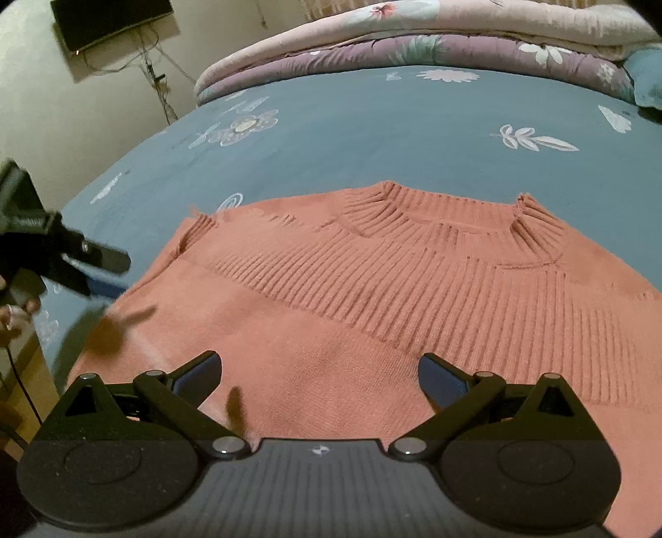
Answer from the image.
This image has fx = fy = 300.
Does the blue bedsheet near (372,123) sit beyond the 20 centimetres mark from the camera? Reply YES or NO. YES
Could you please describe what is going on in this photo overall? A knitted garment is spread out on a bed, with folded bedding towards the back and a screen mounted on the wall. The dark jaws of a gripper are in the foreground, and another gripper-like device reaches in from the left with part of a hand beside it.
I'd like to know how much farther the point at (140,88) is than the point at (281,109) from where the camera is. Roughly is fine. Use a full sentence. Depth-wise, the point at (140,88) exceeds the point at (281,109) by 74 centimetres.
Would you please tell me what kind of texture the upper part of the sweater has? It has a ribbed knit texture with raised parallel lines.
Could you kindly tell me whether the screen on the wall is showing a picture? No, it looks dark.
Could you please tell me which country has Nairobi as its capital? Kenya
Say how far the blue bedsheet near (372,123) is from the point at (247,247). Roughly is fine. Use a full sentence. The distance from the blue bedsheet near (372,123) to the point at (247,247) is 30 centimetres.
